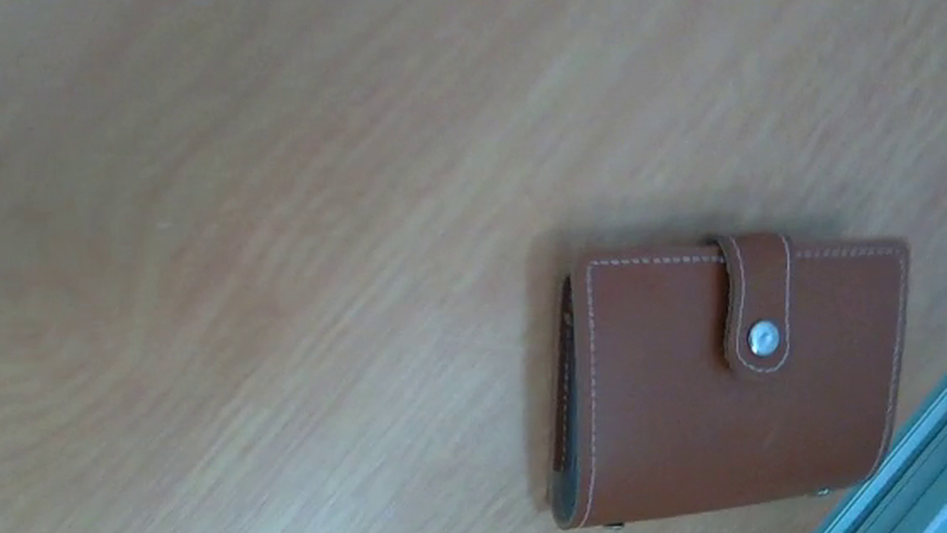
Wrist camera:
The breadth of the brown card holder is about 103 mm.
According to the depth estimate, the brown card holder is 183 mm from the camera.
